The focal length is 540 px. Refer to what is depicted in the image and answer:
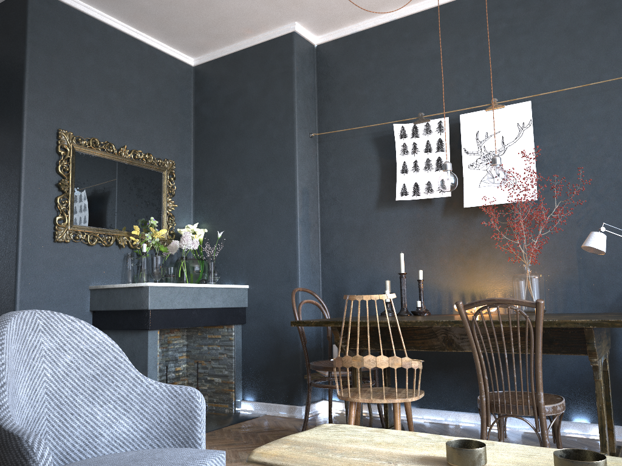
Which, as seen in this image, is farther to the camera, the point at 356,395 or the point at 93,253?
the point at 93,253

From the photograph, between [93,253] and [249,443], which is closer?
[249,443]

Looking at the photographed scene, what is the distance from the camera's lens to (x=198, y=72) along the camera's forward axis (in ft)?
15.7

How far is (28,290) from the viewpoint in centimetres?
339

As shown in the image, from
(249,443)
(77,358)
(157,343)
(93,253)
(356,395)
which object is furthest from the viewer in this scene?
(93,253)

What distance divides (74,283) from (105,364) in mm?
2355

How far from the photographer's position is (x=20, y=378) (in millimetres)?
1309

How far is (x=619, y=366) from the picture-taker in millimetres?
3113

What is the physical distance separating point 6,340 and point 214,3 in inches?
130

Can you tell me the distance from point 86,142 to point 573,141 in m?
3.25

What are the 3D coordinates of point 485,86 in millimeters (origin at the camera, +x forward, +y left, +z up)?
(3677, -1192, 1060)

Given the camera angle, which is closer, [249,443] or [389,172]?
[249,443]

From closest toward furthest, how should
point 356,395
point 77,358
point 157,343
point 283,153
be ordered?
point 77,358
point 356,395
point 157,343
point 283,153

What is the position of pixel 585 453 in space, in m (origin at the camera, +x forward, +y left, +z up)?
(0.82, -0.42, -0.32)

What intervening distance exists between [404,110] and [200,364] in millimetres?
2536

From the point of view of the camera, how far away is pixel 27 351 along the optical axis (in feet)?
4.46

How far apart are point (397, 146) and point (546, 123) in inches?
38.8

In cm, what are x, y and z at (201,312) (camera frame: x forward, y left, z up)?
(384, 78, -50)

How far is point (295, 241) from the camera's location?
405 centimetres

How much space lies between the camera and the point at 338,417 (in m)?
3.87

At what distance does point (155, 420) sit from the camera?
157 centimetres

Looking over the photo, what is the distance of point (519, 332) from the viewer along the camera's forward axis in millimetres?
2047

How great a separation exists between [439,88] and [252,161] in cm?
154
